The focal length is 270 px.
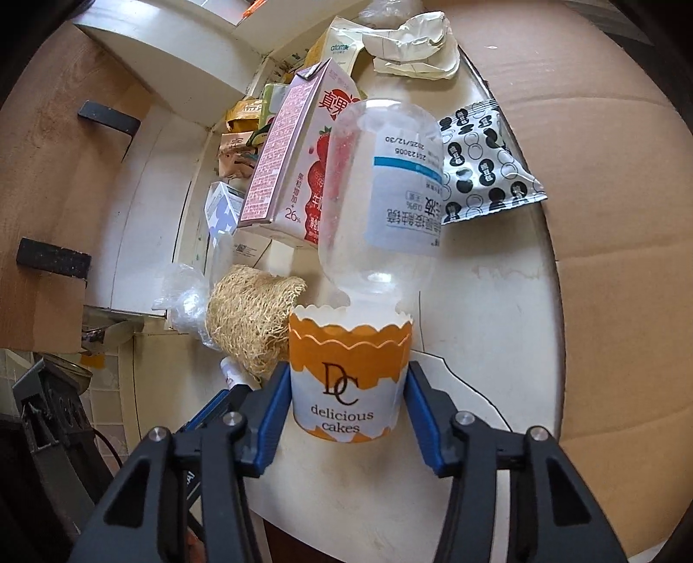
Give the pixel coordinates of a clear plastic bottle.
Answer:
(381, 190)

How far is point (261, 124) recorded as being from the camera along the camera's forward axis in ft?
0.70

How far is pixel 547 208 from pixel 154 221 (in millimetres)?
340

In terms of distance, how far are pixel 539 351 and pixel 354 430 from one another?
0.09m

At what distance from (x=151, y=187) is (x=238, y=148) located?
127 millimetres

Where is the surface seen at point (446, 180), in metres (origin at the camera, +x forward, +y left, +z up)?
(0.113, -0.048, 0.057)

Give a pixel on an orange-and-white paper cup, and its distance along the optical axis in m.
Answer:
(350, 372), 0.088 m

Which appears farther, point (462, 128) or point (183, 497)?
point (462, 128)

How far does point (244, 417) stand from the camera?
0.08 meters

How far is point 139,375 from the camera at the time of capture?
0.48m

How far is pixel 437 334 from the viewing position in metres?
0.12

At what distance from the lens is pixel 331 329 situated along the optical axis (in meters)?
0.09

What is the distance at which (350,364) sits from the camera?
0.09m

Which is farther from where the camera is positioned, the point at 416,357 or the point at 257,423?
the point at 416,357

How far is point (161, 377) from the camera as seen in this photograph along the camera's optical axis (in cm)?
35.7

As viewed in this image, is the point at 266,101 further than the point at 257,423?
Yes

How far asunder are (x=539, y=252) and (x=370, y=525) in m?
0.18

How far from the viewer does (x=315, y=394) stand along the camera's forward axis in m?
0.09

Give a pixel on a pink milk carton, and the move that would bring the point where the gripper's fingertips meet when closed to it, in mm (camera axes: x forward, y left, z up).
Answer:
[290,156], offset (-2, 32, 113)

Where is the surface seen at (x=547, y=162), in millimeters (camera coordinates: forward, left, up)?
(89, -97, 66)
